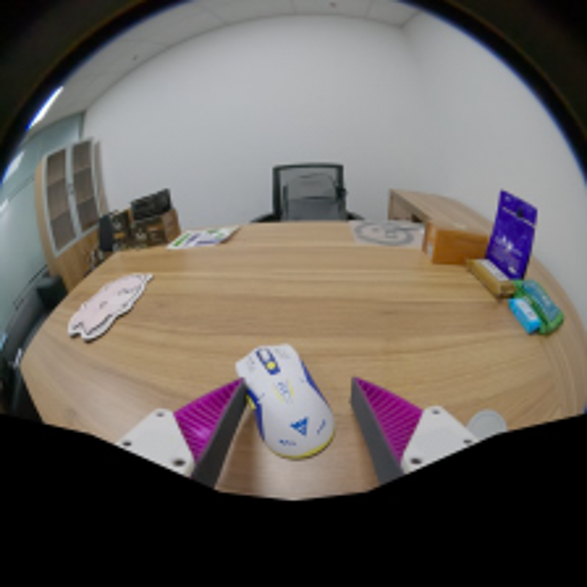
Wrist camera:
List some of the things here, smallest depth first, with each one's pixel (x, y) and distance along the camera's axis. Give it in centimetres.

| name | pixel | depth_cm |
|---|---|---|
| white computer mouse | [294, 420] | 15.5 |
| brown small box | [444, 242] | 37.6 |
| gray printed mat | [407, 234] | 53.3 |
| brown small box | [119, 221] | 60.1 |
| brown small box | [148, 231] | 60.3 |
| colorful paper booklet | [205, 237] | 62.3 |
| wooden cabinet | [404, 205] | 96.9 |
| black office chair | [297, 187] | 115.0 |

